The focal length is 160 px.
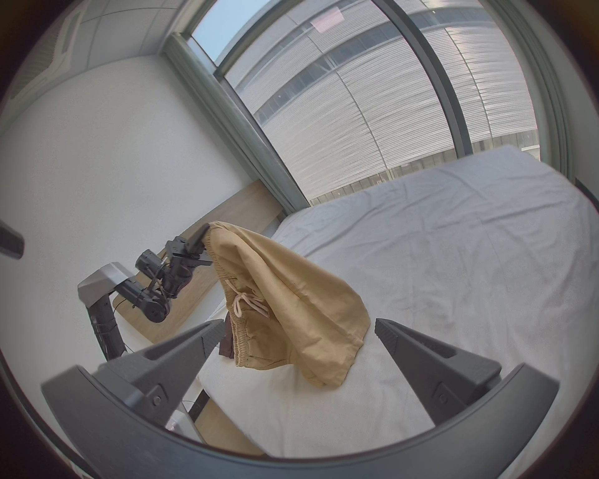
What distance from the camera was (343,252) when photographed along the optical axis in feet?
2.28

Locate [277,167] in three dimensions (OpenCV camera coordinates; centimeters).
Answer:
(-19.0, -63.3, 135.3)

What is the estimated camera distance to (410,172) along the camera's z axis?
1028mm

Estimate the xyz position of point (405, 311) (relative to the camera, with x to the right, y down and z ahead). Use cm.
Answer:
(27.2, 18.2, 34.6)

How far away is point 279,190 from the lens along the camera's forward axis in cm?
149.2

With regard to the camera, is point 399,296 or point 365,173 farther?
point 365,173

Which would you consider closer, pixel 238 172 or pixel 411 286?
pixel 411 286

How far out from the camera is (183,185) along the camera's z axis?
39.96 inches

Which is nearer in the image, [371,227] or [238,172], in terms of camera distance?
[371,227]

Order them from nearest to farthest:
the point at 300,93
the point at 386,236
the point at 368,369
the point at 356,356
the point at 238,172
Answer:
the point at 368,369, the point at 356,356, the point at 386,236, the point at 300,93, the point at 238,172

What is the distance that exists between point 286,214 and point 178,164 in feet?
3.54

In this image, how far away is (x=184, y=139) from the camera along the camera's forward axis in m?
1.05

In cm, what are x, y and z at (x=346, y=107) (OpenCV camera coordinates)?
(34.3, -96.4, 95.2)

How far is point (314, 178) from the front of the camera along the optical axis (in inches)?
55.66

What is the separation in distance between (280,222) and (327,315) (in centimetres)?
135.0

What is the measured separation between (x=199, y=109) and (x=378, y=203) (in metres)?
1.84

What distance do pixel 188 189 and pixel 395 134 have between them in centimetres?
157.0

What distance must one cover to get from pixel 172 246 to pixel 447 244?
749mm

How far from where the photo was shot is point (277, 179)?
1.40m

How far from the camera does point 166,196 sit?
2.976 ft

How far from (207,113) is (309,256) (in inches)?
64.83

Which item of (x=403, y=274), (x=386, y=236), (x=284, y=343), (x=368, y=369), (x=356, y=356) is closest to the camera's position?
(x=368, y=369)

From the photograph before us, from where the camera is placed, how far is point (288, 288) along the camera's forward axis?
0.33 metres
